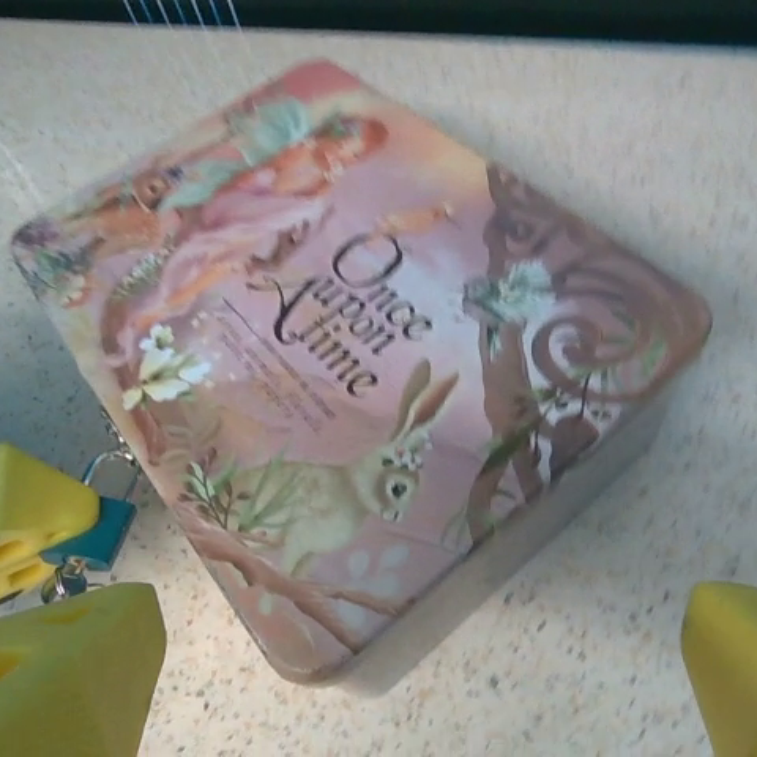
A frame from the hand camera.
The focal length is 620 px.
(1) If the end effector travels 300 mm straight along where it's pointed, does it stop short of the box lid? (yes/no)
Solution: No
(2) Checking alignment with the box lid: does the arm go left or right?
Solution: Left
